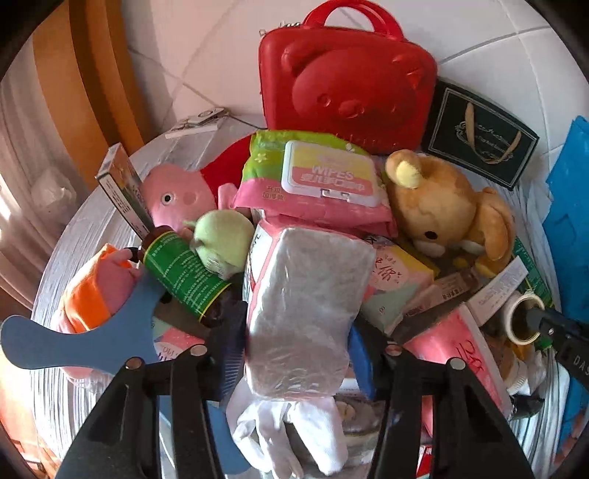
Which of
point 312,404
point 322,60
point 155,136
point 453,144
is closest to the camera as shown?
point 312,404

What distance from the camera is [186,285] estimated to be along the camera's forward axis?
18.2 centimetres

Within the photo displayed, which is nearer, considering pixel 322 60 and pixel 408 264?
pixel 408 264

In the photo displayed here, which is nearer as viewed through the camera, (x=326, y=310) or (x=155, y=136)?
(x=326, y=310)

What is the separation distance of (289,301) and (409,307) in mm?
135

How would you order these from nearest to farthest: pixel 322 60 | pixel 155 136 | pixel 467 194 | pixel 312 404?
1. pixel 312 404
2. pixel 467 194
3. pixel 322 60
4. pixel 155 136

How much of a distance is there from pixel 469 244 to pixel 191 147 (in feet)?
1.687

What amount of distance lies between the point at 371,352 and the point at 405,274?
0.128m

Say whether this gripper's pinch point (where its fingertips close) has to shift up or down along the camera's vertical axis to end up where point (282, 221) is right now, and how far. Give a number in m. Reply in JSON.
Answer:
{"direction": "up", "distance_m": 0.057}

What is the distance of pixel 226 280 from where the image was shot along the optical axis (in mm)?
193

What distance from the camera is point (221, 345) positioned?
0.077 m

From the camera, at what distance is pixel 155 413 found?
0.050m

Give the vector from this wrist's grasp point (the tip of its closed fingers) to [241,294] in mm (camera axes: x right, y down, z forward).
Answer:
(-46, 7, 67)

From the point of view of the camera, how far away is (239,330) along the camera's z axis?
0.295 feet

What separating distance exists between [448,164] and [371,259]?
173 millimetres

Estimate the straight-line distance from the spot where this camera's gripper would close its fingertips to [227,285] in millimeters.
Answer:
85

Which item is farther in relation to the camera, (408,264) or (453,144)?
(453,144)

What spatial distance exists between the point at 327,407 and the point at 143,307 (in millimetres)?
180

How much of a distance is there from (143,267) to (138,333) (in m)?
0.089

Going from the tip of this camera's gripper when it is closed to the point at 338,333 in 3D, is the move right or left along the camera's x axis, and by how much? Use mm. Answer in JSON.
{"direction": "right", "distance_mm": 21}

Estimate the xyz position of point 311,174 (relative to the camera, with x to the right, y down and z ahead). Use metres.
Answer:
(0.016, -0.066, 0.197)

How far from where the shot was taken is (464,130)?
1.040 ft

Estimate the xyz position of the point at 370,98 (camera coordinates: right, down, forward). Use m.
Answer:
(0.113, -0.220, 0.265)

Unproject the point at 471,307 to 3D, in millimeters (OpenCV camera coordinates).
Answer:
(150, 50, 142)

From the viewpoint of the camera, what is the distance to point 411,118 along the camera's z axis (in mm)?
290

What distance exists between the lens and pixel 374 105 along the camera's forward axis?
274 mm

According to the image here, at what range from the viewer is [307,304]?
92 millimetres
